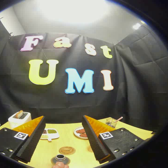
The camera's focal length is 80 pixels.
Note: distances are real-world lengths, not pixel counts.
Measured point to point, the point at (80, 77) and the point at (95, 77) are 18.3 cm apart.
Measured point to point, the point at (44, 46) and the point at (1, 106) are 90.5 cm apart.
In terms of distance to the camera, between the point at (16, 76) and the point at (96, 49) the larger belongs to the point at (96, 49).
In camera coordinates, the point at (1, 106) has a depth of 38.7 cm.
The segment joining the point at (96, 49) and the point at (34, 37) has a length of 86.1 cm.
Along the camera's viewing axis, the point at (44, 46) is 67.8 cm out.
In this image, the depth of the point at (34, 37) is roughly 63.8 cm.
